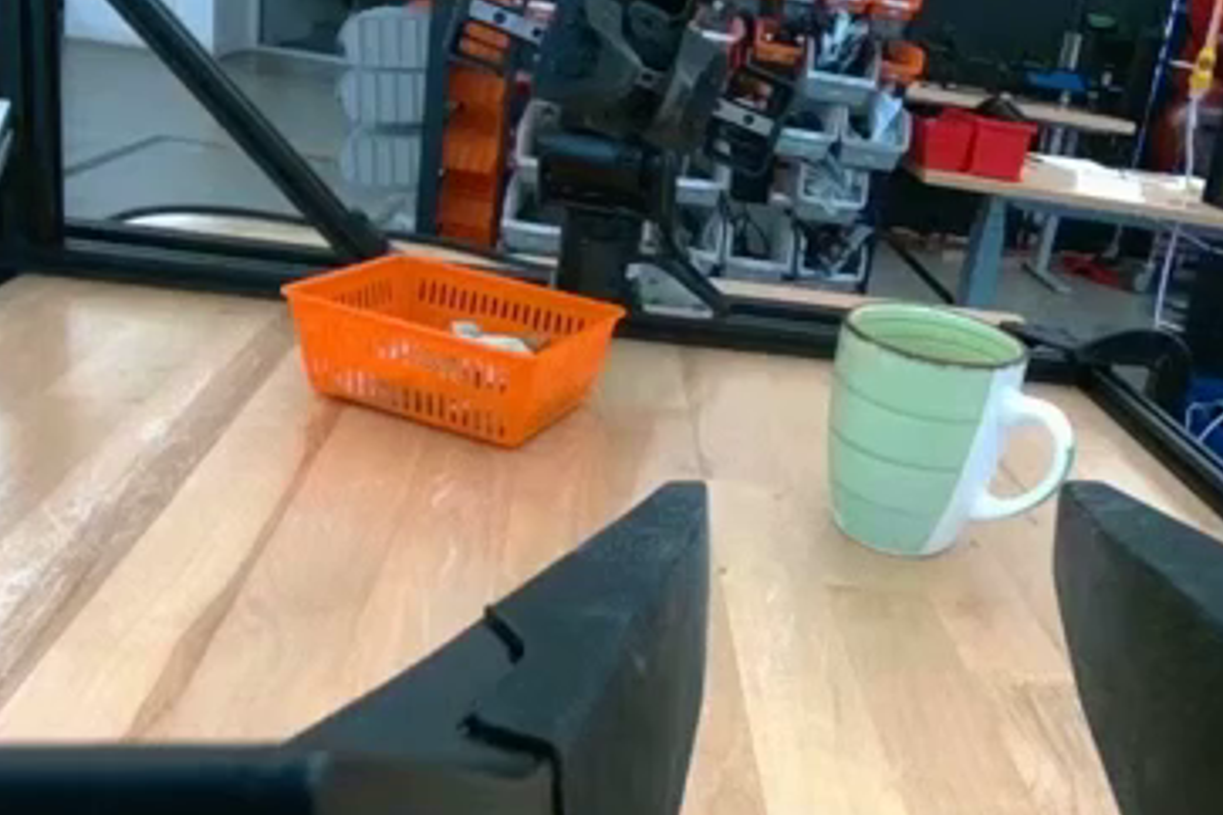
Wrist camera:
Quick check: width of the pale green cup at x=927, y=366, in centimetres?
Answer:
10.6cm
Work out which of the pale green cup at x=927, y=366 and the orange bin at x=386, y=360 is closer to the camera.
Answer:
the pale green cup
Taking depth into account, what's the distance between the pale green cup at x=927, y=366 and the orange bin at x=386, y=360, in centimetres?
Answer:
27.2cm
